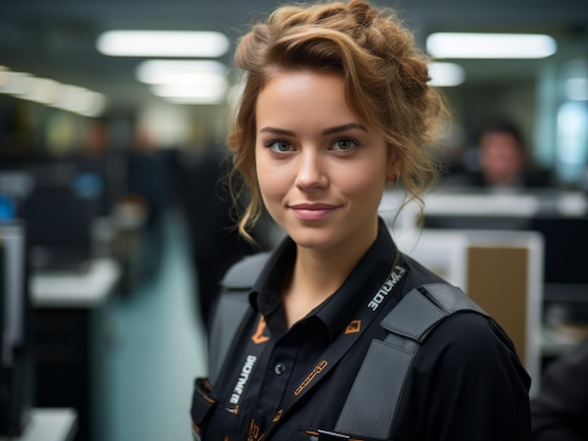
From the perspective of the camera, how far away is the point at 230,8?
19.3 ft

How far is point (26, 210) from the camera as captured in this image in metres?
3.69

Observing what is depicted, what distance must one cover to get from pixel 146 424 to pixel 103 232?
8.07 feet

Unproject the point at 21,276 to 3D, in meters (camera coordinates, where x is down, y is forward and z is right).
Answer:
(0.15, 1.74, -0.74)

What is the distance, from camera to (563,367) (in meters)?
1.39

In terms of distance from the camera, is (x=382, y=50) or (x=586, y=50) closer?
(x=382, y=50)

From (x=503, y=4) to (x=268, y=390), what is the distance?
5644 millimetres

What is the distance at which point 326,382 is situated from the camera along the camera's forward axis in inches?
38.6

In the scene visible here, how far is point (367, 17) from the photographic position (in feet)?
3.43

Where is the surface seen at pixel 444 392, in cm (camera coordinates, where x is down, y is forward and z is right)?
(24, 91, 21)

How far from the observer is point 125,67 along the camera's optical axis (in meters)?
10.3

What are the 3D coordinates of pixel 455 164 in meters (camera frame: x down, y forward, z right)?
(-0.63, 7.26, 1.82)

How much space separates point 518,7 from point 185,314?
4.06m

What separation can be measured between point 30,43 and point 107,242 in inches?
132

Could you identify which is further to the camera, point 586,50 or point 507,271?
point 586,50

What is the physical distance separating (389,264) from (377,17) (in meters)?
0.41

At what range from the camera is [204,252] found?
3402 mm

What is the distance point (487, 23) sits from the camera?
6163 mm

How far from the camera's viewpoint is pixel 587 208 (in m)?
3.00

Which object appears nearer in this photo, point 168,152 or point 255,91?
point 255,91

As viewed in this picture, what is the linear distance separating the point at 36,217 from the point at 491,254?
8.76 feet

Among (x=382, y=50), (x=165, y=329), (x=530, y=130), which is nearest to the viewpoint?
(x=382, y=50)

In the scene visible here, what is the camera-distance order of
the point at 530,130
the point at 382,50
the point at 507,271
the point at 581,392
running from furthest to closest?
the point at 530,130
the point at 507,271
the point at 581,392
the point at 382,50
